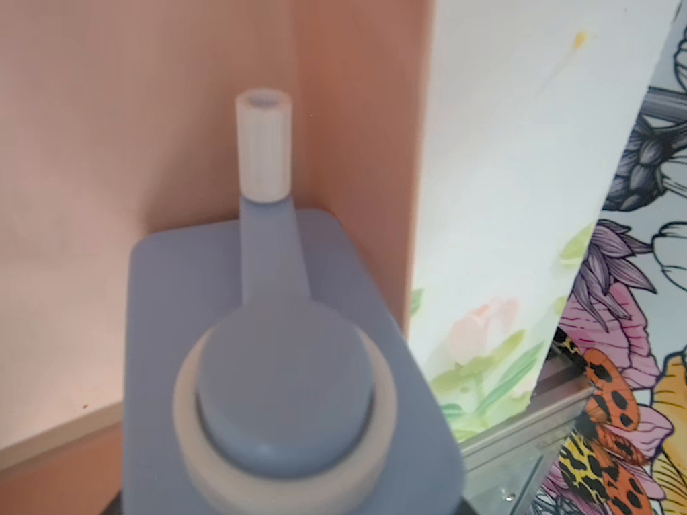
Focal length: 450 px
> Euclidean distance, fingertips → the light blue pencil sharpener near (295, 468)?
4.0 cm
